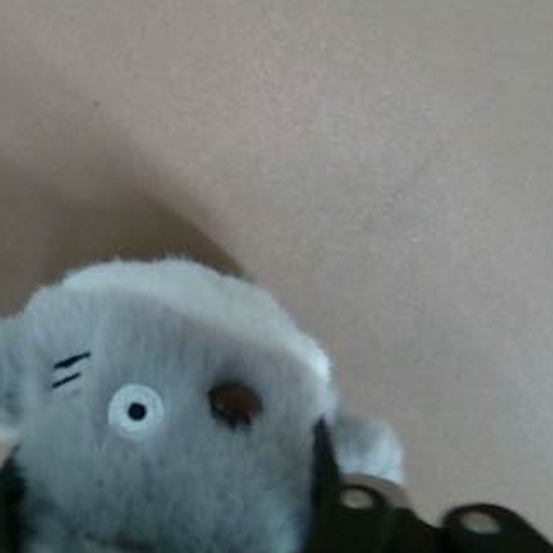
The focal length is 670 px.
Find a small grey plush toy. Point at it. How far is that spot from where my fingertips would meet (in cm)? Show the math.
Where the fingertips would meet: at (180, 463), depth ≈ 16.4 cm
Small grey plush toy: at (157, 392), depth ≈ 12.7 cm
Forward = object depth - fingertip depth = 12.7 - 16.4 = -3.7 cm
Right of the fingertips ≈ -0.2 cm
Down from the fingertips ≈ -2.8 cm
Total distance = √(forward² + right² + down²) = √((-3.7)² + (-0.2)² + (-2.8)²) = 4.6 cm
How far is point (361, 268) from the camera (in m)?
0.185
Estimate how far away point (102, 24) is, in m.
0.151
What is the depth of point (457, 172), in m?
0.181
